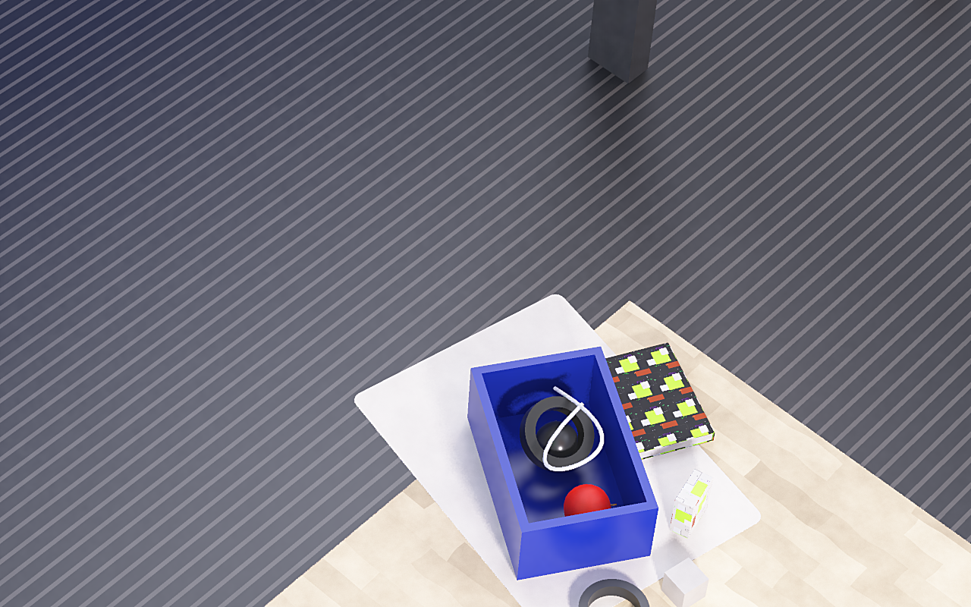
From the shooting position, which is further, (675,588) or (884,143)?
(884,143)

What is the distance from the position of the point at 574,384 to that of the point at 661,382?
146mm

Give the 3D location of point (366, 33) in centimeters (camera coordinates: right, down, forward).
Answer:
(-26.0, -59.0, 530.3)

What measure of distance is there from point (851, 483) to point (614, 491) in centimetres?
35.7

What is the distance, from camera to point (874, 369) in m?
4.761

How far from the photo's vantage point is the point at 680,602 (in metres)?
3.445

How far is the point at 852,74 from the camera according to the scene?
529.1 centimetres

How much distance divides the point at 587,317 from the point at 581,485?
4.364 feet

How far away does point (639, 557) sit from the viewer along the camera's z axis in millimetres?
3509

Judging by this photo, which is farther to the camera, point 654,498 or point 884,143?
point 884,143

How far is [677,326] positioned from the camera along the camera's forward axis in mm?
4808

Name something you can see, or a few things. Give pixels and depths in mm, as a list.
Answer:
- block (685, 583): 3432 mm
- book (658, 401): 3670 mm

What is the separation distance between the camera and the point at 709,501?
358.0 cm

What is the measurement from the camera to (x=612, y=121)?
5166 mm

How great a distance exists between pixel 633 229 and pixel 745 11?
28.36 inches

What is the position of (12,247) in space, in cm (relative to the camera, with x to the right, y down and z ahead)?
(-94.8, -11.2, 485.9)

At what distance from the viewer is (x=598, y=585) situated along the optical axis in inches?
135.72

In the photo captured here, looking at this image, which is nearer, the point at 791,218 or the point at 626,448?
the point at 626,448
